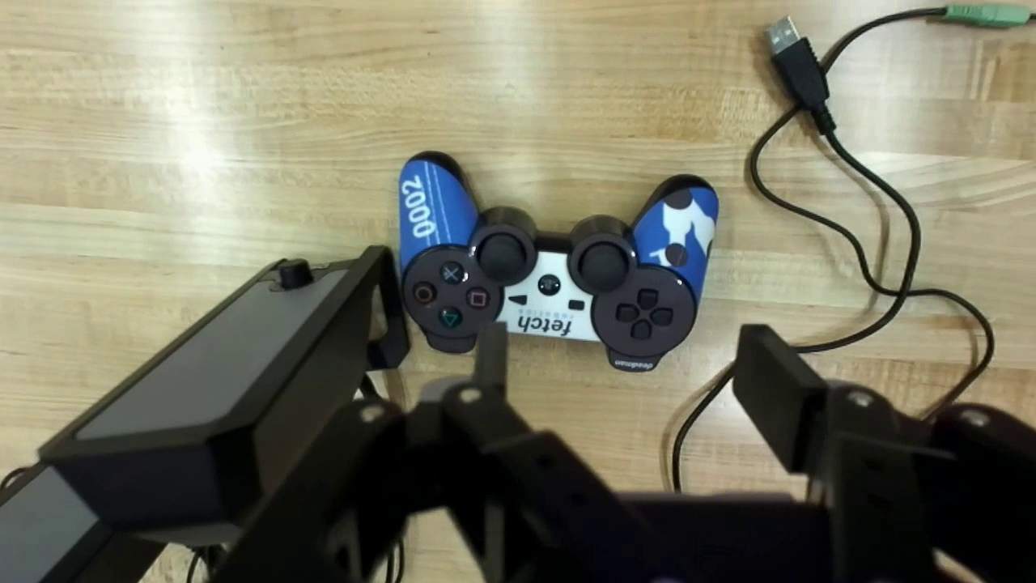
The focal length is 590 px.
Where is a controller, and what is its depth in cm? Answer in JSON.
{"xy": [599, 284], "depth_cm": 25.9}
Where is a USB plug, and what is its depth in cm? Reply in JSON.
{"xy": [793, 59], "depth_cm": 26.7}
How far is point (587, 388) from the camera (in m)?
0.332
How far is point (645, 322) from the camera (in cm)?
26.7
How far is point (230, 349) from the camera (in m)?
0.214
